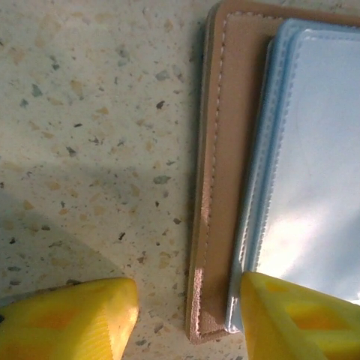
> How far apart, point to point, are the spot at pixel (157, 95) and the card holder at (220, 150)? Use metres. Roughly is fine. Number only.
0.02
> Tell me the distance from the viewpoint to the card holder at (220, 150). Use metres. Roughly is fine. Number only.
0.08
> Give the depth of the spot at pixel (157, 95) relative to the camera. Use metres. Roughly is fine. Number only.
0.07
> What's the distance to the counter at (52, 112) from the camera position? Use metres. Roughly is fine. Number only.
0.07
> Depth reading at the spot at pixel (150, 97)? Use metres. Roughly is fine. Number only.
0.07
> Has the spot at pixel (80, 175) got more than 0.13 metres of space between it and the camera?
No
